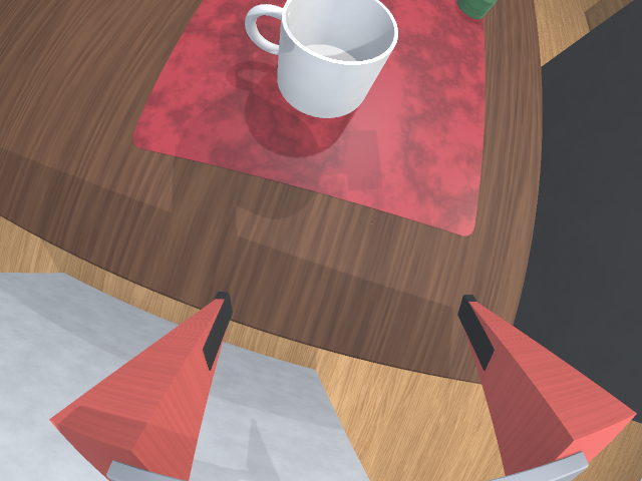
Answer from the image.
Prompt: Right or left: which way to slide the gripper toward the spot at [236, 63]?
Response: Left.

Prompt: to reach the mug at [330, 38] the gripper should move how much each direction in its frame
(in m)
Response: Left: 0.008 metres; up: 0.149 metres; forward: 0.226 metres.

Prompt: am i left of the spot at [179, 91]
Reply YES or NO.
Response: NO.

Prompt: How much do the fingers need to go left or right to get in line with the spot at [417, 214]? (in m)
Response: Right: 0.075 metres.

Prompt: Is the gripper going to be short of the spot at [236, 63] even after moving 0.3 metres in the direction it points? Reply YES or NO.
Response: NO.

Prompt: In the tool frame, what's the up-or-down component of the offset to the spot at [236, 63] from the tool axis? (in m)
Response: Up: 0.125 metres.

